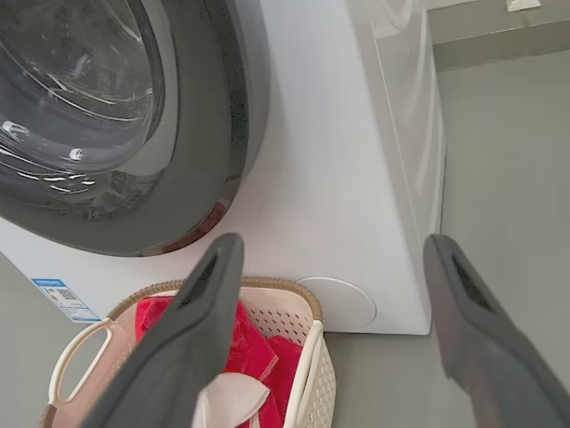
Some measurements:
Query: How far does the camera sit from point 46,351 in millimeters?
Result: 804 millimeters
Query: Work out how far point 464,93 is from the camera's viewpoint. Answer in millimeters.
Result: 928 millimeters
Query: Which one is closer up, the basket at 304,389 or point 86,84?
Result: the basket at 304,389
